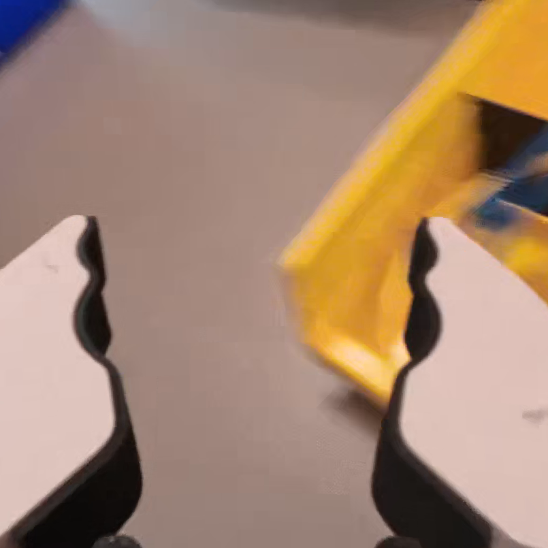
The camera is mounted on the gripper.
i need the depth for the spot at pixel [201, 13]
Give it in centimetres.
Its depth is about 50.7cm.

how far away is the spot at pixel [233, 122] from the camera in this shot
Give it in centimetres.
I'd say 43.0cm.

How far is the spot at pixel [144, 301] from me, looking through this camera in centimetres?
Roughly 37.1cm from the viewpoint.

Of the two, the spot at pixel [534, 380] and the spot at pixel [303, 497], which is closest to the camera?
The spot at pixel [534, 380] is nearer.

